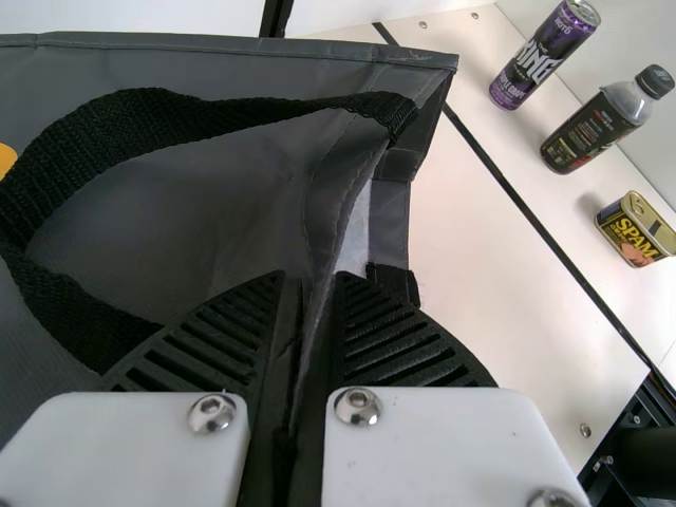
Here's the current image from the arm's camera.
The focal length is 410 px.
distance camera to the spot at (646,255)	548 millimeters
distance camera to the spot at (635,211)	550 millimeters
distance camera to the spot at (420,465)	63 millimeters
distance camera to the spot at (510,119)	618 millimeters
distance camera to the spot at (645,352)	509 millimeters
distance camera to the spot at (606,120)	520 millimeters
